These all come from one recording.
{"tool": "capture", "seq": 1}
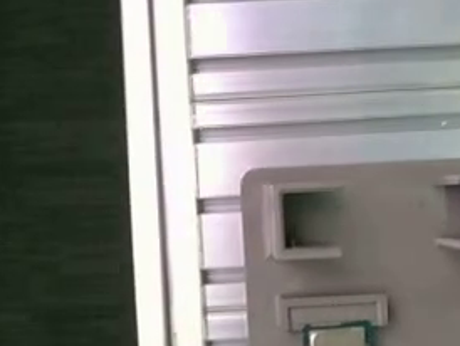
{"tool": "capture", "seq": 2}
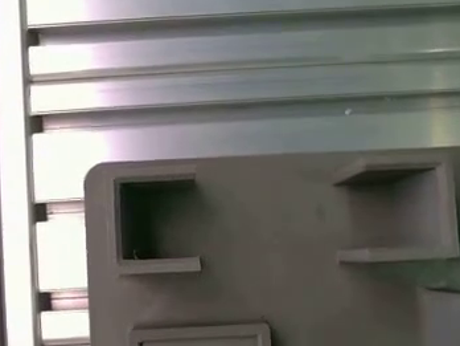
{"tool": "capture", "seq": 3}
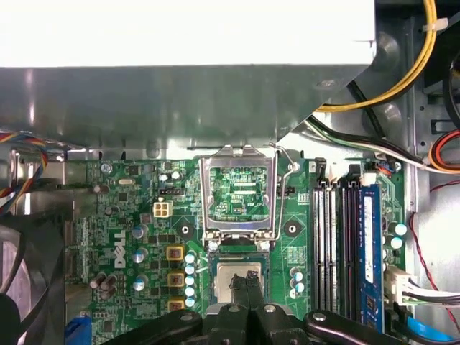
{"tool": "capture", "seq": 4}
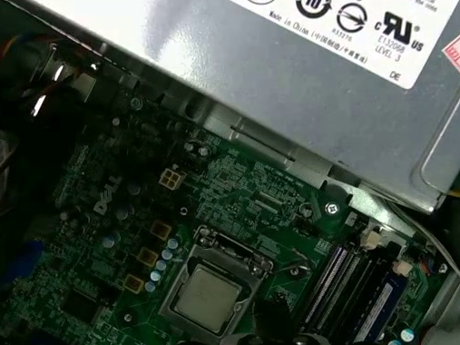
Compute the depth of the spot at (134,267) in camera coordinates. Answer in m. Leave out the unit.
0.223
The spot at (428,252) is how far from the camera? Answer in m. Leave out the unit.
0.204
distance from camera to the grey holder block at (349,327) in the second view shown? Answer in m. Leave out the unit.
0.225
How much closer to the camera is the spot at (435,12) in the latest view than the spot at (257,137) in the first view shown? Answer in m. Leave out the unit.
0.314
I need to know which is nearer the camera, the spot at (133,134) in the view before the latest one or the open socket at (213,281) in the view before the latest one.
spot at (133,134) in the view before the latest one
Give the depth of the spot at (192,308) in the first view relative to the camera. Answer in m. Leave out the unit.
0.375
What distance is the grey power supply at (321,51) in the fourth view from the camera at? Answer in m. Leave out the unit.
0.070
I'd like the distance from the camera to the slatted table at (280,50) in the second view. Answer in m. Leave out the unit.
0.248
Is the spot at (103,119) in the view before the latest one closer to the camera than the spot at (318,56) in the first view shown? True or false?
true
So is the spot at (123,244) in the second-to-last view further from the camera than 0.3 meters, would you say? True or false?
false
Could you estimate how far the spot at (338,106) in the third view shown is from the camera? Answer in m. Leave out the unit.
0.170
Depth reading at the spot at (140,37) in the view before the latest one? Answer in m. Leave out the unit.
0.060
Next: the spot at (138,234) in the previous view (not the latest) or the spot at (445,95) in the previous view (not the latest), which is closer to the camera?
spot at (445,95) in the previous view (not the latest)
